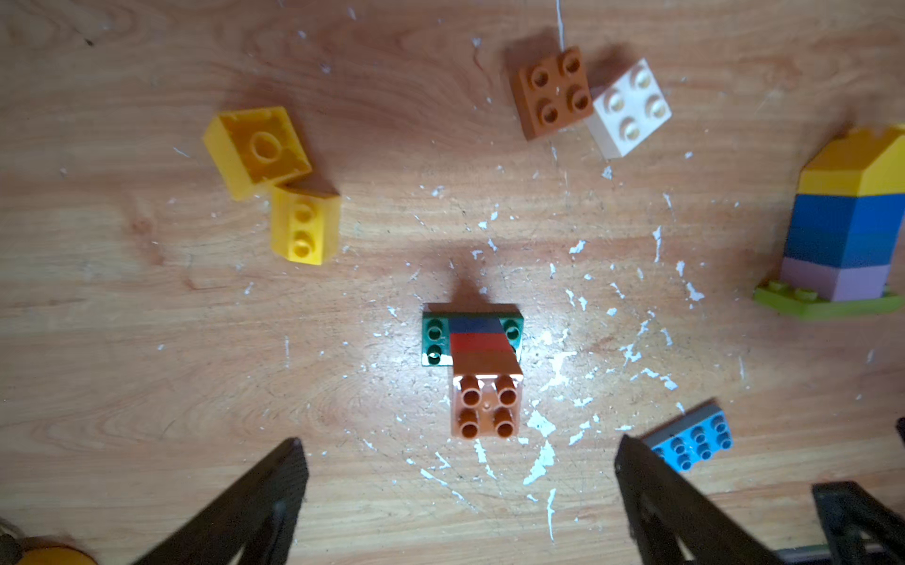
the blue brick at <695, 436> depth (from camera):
0.228 metres
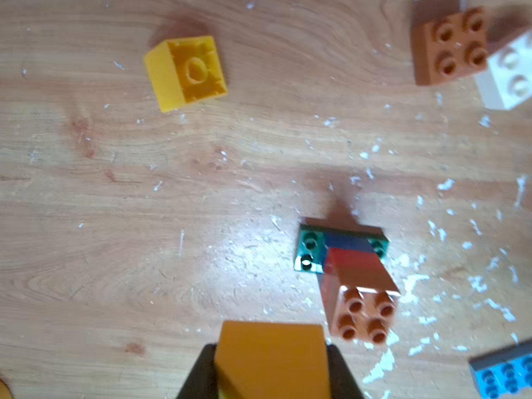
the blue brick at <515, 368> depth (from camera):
0.236 metres
